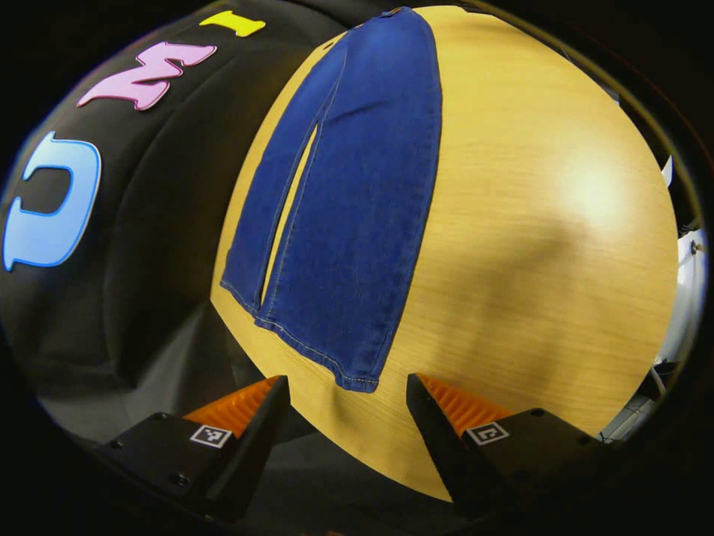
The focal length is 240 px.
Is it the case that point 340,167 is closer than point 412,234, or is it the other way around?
point 412,234

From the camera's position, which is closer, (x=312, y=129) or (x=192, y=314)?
(x=312, y=129)

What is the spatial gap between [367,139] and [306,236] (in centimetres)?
13.5

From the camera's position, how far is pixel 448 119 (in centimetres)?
15.1

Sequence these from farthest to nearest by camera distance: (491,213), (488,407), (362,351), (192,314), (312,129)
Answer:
(192,314), (312,129), (362,351), (491,213), (488,407)

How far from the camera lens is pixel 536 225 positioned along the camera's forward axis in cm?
10.8

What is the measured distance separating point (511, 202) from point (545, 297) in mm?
68

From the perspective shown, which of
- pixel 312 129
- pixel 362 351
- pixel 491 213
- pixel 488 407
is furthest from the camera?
pixel 312 129

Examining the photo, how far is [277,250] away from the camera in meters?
0.303

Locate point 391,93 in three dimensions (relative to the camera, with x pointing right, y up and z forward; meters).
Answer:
(0.041, 0.217, 0.192)

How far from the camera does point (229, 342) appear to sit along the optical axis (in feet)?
1.501

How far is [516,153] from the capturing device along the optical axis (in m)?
0.115

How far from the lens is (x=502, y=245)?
123mm

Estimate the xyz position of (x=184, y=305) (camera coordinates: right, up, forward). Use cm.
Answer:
(-41.0, -10.1, 45.4)

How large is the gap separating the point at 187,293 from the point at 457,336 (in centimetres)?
56.5

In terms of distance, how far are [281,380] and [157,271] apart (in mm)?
460

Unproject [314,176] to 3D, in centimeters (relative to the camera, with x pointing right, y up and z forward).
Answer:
(-4.9, 12.3, 26.1)

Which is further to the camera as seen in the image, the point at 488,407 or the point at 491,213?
the point at 491,213

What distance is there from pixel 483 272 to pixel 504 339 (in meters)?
0.047

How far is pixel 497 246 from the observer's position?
125 mm

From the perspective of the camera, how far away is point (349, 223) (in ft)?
0.693

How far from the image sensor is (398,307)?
16.8cm

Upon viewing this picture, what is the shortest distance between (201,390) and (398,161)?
0.564 m
